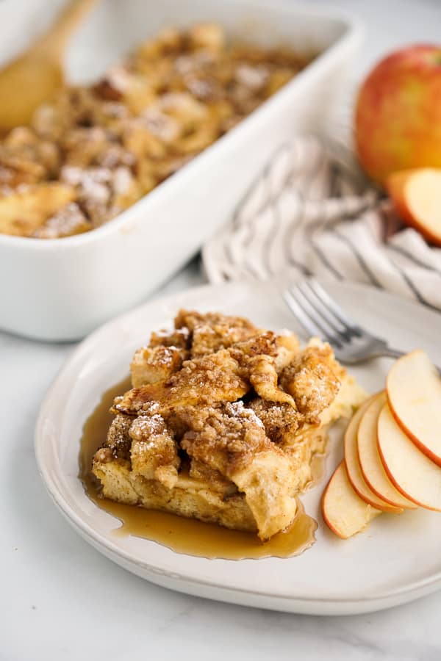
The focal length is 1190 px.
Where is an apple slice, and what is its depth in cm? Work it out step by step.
Position in the image: (374, 457)
Endpoints: (373, 397), (392, 504)
Span in the image = √((392 − 373)² + (504 − 397)²) = 109 px
Actual span ≈ 4.8 cm
Distance = focal length × actual span ÷ span in the image = 1190 × 4.8 ÷ 109 = 52.4 cm
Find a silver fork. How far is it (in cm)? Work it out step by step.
Position in the image: (334, 323)
Endpoints: (288, 288), (398, 357)
Span in the image = √((398 − 288)² + (357 − 288)²) = 130 px
Actual span ≈ 6.9 cm
Distance = focal length × actual span ÷ span in the image = 1190 × 6.9 ÷ 130 = 63.2 cm
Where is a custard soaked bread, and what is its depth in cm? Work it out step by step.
Position in the image: (223, 423)
Endpoints: (95, 474), (346, 372)
Span in the image = √((346 − 95)² + (474 − 372)²) = 271 px
Actual span ≈ 12.0 cm
Distance = focal length × actual span ÷ span in the image = 1190 × 12.0 ÷ 271 = 52.7 cm
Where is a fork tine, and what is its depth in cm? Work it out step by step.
Position in the image: (316, 316)
Endpoints: (291, 286), (340, 346)
Span in the image = √((340 − 291)² + (346 − 286)²) = 77 px
Actual span ≈ 4.1 cm
Distance = focal length × actual span ÷ span in the image = 1190 × 4.1 ÷ 77 = 63.4 cm
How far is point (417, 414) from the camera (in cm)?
54.4
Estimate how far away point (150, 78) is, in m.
0.811
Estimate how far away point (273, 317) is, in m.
0.645
